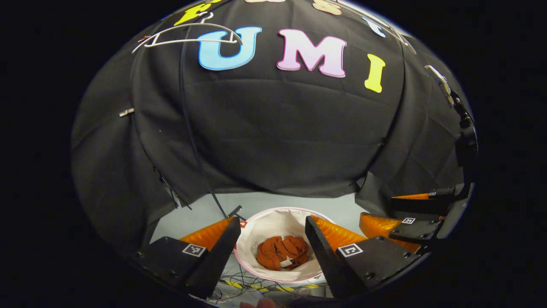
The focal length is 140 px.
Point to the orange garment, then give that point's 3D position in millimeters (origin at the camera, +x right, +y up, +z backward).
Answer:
(281, 253), at (38, -459, -436)

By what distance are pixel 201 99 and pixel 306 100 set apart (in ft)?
1.603

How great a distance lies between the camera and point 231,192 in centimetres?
98.3

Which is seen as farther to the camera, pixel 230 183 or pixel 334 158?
pixel 230 183

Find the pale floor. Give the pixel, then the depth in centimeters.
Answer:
(192,214), 87.2 centimeters

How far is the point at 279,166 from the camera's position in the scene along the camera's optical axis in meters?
0.807

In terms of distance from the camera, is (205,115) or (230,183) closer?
(205,115)

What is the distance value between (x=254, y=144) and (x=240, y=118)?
174 millimetres

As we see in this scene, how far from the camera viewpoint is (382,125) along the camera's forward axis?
62.6cm

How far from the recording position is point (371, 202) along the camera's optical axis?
891 millimetres

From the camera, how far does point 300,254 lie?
0.414 m

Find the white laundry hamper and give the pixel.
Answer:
(256, 226)

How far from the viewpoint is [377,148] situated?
734 mm

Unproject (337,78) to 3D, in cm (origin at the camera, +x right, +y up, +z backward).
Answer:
(29.6, 40.9, -47.6)

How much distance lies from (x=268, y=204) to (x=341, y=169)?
60.0 centimetres

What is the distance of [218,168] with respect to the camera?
0.813 metres

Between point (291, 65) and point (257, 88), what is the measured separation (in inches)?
7.64

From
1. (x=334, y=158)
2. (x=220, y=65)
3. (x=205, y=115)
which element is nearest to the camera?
(x=220, y=65)

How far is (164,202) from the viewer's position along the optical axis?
813 millimetres

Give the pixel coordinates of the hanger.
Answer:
(188,38)

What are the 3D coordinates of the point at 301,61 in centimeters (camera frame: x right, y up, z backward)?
(12.7, 46.8, -44.8)
